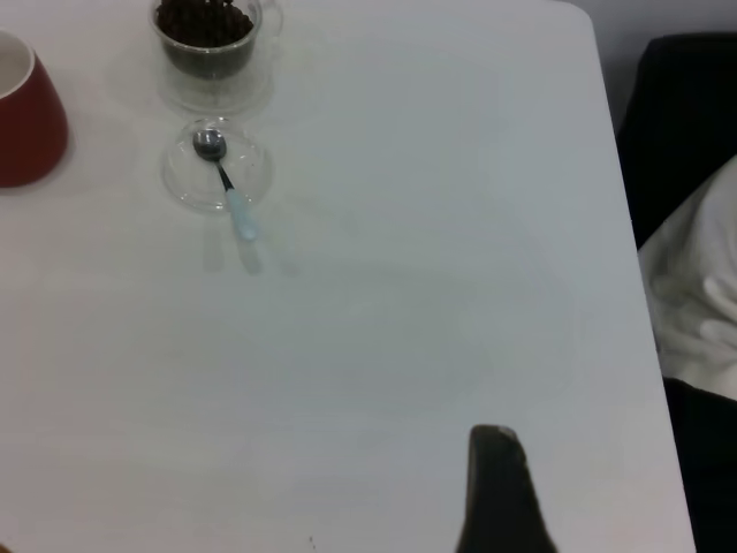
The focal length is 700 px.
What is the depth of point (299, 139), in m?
0.608
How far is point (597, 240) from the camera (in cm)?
58.5
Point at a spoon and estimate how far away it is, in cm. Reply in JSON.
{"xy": [209, 141], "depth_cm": 58.1}
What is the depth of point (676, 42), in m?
0.650
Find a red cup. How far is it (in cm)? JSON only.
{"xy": [35, 135], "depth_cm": 51.0}
